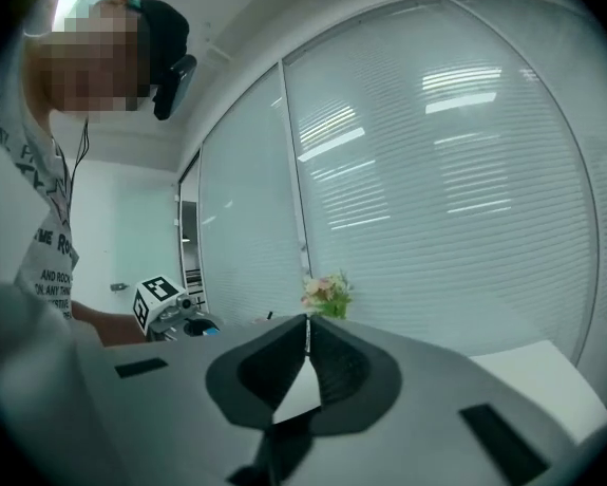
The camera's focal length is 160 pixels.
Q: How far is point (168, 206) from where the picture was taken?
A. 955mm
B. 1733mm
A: B. 1733mm
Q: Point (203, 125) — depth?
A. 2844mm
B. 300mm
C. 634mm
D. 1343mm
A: D. 1343mm
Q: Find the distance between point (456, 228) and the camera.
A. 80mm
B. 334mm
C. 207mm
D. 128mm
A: B. 334mm
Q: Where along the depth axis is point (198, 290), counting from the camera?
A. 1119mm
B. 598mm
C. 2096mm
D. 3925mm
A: C. 2096mm
